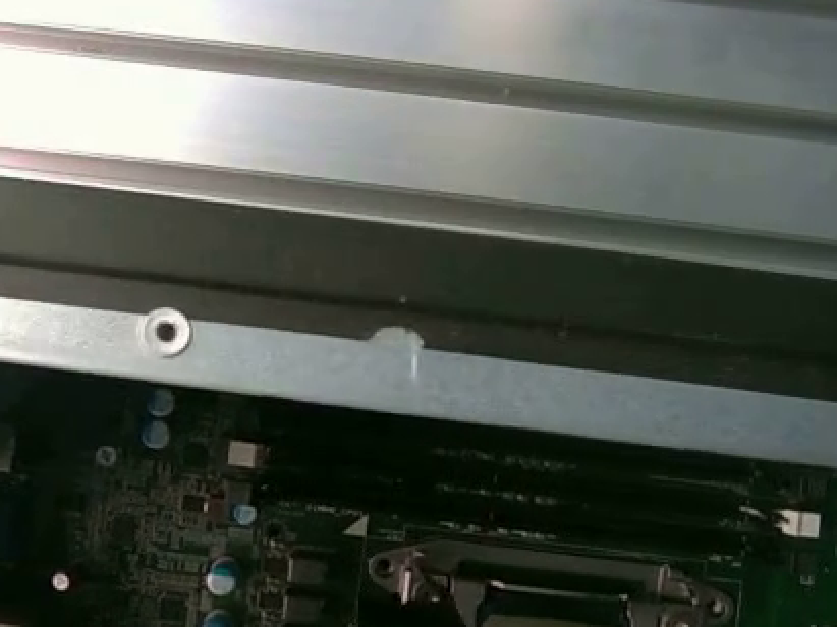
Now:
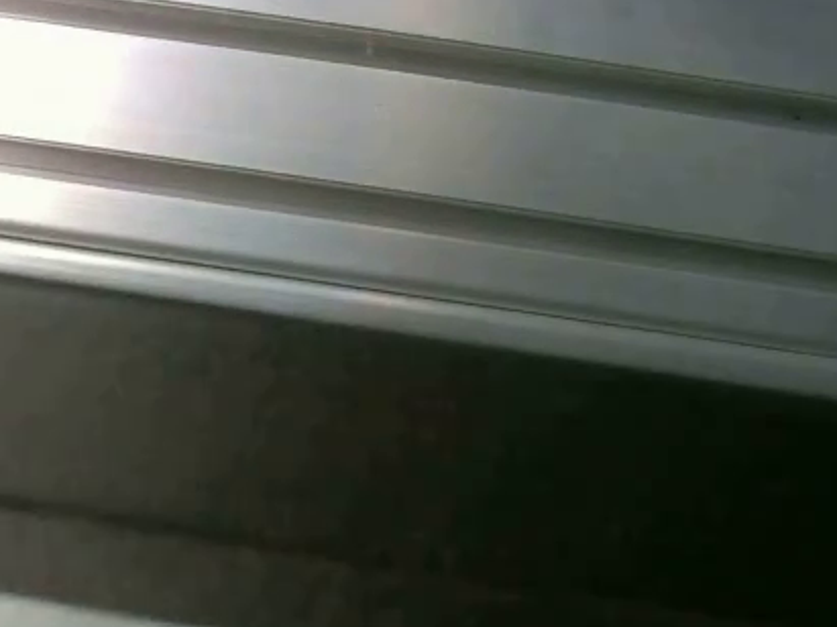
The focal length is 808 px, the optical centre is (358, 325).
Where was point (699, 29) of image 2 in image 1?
[773, 71]
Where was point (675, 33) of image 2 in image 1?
[754, 75]
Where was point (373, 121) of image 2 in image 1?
[509, 152]
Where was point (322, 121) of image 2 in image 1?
[466, 153]
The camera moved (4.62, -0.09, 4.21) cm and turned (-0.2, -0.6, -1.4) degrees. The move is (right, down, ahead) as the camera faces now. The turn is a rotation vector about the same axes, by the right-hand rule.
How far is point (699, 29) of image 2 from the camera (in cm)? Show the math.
Same point in image 1: (773, 71)
Lens distortion: small
Without the rotation = (773, 71) rotated by (0.2, 0.6, 1.4) degrees = (790, 77)
Parallax in x = 790 - 699 = 91 px
Pixels from centre = 790 - 358 = 432 px
Depth = (focal length * move right - pixels from centre * move ahead) / parallax = (808 * 4.62 - 432 * 4.21) / 91 = (3732.96 - 1818.72) / 91 = 1914.24 / 91 = 21.0 cm
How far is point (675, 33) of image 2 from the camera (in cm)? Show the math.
Same point in image 1: (754, 75)
Lens distortion: small
Without the rotation = (754, 75) rotated by (0.2, 0.6, 1.4) degrees = (771, 81)
Parallax in x = 771 - 675 = 96 px
Pixels from centre = 771 - 358 = 413 px
Depth = (focal length * move right - pixels from centre * move ahead) / parallax = (808 * 4.62 - 413 * 4.21) / 96 = (3732.96 - 1738.73) / 96 = 1994.23 / 96 = 20.8 cm
